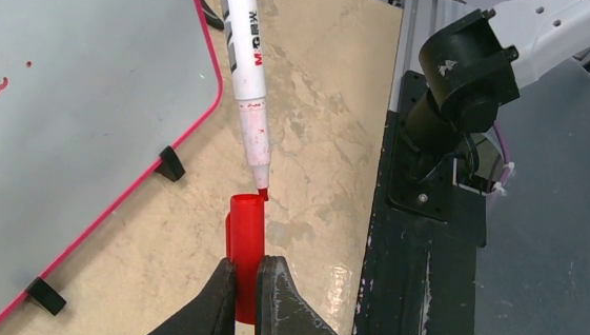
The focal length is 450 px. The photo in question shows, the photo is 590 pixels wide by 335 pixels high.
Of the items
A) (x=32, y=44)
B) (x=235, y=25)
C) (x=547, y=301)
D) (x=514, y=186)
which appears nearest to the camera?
(x=235, y=25)

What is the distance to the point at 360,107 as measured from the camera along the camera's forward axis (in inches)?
21.19

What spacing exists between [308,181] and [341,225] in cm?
5.6

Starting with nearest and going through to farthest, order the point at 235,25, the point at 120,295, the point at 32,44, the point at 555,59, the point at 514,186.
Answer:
the point at 235,25 → the point at 32,44 → the point at 120,295 → the point at 555,59 → the point at 514,186

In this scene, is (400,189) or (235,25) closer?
(235,25)

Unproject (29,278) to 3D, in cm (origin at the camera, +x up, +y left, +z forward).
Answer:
(-8.1, 19.4, 31.8)

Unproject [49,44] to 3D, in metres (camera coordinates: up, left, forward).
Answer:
(0.079, 0.158, 0.288)

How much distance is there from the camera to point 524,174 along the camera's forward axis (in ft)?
1.77

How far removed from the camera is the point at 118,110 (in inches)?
13.68

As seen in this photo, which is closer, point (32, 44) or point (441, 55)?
point (32, 44)

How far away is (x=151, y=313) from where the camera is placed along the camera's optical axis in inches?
13.92

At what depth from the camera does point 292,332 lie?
8.6 centimetres

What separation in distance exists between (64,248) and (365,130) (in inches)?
13.08

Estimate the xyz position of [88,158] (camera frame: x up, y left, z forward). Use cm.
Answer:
(0.7, 15.6, 33.6)

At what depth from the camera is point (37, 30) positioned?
279 millimetres

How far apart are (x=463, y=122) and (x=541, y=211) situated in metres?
0.18

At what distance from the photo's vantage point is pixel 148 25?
0.35 meters

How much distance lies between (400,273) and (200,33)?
0.942 ft

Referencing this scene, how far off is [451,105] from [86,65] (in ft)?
1.01

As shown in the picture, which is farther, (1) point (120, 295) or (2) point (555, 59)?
(2) point (555, 59)

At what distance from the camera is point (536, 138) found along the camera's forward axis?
58.1cm

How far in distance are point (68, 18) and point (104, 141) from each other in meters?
0.09

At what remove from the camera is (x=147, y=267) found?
373 mm
